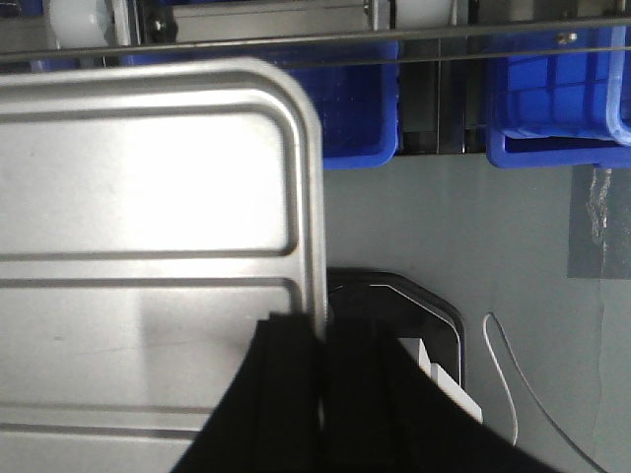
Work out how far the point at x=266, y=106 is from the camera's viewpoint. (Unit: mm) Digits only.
114
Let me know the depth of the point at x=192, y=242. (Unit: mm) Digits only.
122
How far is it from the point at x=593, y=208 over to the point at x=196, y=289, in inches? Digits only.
42.8
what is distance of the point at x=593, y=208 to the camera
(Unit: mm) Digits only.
1024
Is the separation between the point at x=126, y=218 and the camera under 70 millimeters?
No
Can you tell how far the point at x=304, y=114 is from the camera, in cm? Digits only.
11.3
